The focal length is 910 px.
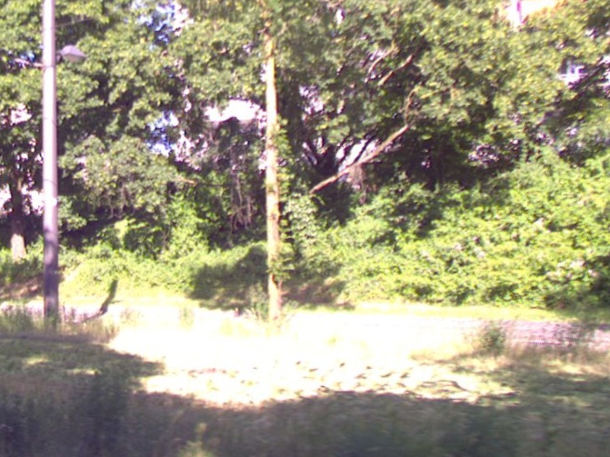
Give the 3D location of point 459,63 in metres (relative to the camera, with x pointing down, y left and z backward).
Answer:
(-3.90, -3.56, -23.73)

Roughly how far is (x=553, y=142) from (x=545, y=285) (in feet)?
31.5

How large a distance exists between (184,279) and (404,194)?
7975mm

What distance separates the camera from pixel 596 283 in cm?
2402

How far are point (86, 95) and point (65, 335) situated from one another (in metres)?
15.5

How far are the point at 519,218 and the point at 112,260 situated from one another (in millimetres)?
13650

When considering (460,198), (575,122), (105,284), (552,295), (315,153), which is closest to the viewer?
(552,295)

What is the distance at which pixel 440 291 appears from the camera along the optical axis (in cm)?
2503

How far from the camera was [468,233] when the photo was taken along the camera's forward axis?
26.2 metres

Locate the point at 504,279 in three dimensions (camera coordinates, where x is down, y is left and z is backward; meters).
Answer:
(1.24, -4.67, -24.08)

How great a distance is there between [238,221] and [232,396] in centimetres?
2330

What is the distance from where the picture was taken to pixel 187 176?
34.9 m

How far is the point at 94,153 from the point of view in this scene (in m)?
30.5

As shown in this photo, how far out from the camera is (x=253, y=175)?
1340 inches

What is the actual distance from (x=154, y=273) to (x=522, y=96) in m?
12.4

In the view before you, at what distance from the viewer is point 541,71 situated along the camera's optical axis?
25.4m

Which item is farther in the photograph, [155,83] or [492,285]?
[155,83]

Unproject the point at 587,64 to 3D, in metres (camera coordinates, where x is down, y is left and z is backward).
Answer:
(-5.66, -9.66, -35.94)

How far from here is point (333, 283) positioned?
27.0 metres

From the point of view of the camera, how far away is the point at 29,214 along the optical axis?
128 ft

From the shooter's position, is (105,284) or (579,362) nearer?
(579,362)

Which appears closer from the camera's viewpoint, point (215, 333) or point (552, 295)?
point (215, 333)

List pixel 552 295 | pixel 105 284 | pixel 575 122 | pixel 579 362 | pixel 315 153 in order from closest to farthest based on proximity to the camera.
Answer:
pixel 579 362
pixel 552 295
pixel 105 284
pixel 575 122
pixel 315 153
